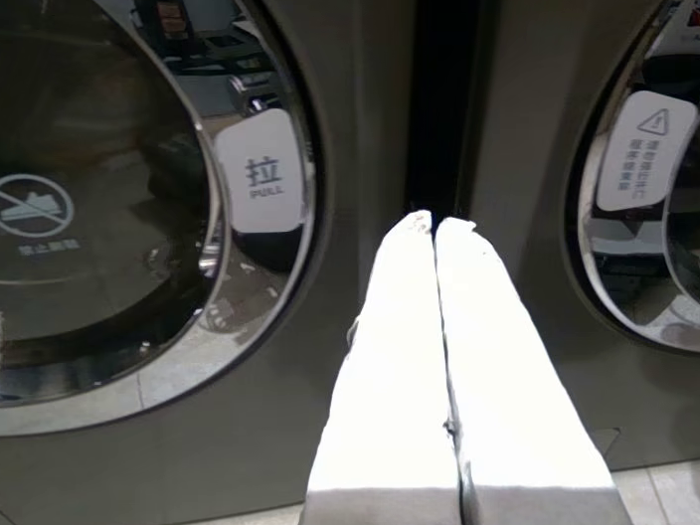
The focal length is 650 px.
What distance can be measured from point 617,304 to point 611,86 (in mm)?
231

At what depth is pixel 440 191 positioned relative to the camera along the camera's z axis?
21.32 inches

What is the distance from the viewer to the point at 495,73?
43.2cm

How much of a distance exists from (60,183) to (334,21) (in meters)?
0.211

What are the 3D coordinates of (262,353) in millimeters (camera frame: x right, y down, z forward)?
(-79, 83, 597)

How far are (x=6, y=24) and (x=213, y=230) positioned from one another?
0.179 metres

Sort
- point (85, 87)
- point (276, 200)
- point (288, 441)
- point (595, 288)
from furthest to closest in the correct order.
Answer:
point (288, 441), point (595, 288), point (276, 200), point (85, 87)

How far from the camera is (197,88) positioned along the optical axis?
392 millimetres

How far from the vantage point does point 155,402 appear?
60.9 cm

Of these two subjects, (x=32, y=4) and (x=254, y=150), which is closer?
(x=32, y=4)

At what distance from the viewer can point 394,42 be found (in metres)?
0.409

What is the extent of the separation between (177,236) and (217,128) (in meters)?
0.107

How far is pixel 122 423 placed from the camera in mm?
640

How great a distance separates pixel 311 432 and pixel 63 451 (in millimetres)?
257

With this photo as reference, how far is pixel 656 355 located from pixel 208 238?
47.3 centimetres

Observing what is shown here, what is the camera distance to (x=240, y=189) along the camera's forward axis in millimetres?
444

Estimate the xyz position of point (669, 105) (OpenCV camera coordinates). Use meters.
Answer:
(0.213, -0.104, 0.428)

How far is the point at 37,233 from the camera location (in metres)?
0.464

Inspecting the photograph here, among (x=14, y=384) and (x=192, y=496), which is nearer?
(x=14, y=384)

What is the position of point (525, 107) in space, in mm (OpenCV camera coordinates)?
(118, -104, 436)

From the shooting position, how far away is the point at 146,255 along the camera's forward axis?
0.497 metres

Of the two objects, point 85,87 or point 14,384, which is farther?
point 14,384

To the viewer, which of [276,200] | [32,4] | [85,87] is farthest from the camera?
[276,200]
